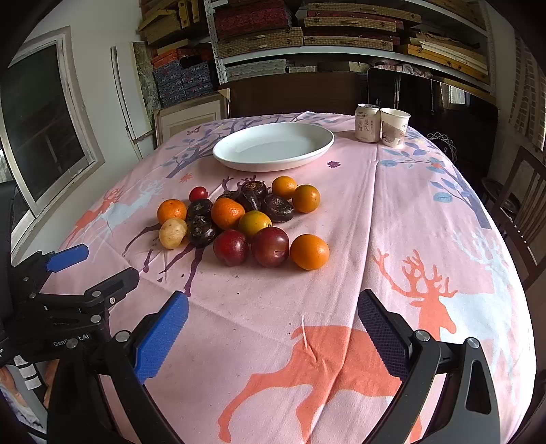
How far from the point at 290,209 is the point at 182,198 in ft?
0.670

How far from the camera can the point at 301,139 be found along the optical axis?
18.13 inches

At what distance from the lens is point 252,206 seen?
257mm

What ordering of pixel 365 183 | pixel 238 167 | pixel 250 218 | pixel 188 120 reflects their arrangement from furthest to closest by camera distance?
pixel 188 120 → pixel 238 167 → pixel 365 183 → pixel 250 218

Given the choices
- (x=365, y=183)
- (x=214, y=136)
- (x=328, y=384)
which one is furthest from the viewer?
(x=214, y=136)

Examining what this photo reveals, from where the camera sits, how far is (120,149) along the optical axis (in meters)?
1.100

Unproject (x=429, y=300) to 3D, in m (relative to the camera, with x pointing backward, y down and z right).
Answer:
(-0.161, 0.067, 0.155)

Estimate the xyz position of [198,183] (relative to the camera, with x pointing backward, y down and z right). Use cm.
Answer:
(-37.7, -9.4, -14.7)

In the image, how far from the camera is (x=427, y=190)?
272 millimetres

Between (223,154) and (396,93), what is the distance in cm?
105.1

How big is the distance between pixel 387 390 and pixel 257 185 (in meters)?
0.296

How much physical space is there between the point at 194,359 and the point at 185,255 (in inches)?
5.45

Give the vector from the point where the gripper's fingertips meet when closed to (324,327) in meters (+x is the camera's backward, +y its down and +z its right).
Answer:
(-0.034, 0.044, 0.041)

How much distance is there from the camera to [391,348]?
69 mm

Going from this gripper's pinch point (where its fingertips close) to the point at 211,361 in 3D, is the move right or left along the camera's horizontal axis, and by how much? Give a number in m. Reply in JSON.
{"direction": "left", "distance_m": 0.054}

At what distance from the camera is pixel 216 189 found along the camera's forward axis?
1.149 ft

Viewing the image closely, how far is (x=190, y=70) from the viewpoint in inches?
43.14

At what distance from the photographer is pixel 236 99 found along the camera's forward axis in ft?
3.760

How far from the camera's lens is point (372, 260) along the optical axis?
20.7 cm

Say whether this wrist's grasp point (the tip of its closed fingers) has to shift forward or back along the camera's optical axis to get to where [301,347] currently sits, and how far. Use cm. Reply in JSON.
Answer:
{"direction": "forward", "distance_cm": 2.3}

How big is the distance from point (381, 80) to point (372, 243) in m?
1.110

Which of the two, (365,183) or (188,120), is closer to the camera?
(365,183)

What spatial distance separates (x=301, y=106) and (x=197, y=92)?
0.784 meters

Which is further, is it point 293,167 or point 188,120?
point 188,120

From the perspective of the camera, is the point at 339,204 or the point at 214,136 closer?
the point at 339,204

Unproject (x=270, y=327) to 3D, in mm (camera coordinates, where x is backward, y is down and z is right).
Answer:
(-170, 82, -3)

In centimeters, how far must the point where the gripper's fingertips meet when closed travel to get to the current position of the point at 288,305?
6.4
